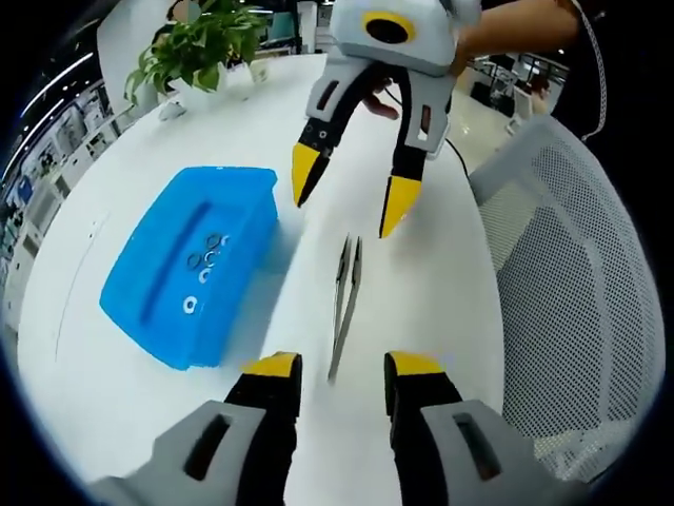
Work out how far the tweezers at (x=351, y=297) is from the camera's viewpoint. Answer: 17.3 cm
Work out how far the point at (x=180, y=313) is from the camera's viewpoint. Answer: 15.0 cm
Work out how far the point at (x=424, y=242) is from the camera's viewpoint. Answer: 20.5 cm
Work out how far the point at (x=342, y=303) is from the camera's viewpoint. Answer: 17.0 cm
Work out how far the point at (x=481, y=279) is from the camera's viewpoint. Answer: 18.5 cm
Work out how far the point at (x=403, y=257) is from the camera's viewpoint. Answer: 19.5 cm
